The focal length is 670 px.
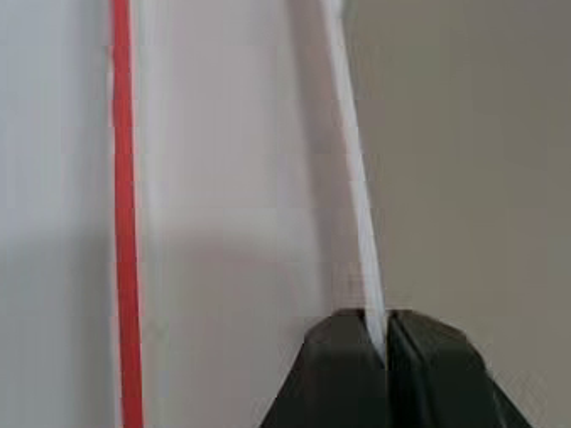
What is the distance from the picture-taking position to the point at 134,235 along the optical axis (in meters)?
0.12

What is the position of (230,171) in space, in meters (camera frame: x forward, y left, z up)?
(0.128, 0.010, 0.008)

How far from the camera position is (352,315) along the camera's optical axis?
9.0cm

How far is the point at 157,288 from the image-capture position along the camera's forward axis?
0.385 ft

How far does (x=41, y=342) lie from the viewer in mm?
114

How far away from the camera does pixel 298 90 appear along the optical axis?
0.14 metres

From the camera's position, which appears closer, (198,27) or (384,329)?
(384,329)

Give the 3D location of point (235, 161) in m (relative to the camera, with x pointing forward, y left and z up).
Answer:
(0.129, 0.009, 0.010)

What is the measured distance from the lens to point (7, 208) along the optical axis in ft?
0.41

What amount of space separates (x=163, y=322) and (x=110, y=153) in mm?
36

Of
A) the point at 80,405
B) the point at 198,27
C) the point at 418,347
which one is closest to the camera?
the point at 418,347

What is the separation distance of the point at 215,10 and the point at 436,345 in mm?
97

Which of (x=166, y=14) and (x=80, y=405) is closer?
(x=80, y=405)

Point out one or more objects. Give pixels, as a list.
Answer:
- case (335, 87)

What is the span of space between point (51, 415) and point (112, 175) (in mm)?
45

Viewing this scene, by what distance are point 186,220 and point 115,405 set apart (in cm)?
3.5

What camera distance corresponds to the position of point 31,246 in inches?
4.81

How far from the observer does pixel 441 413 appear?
6.6cm
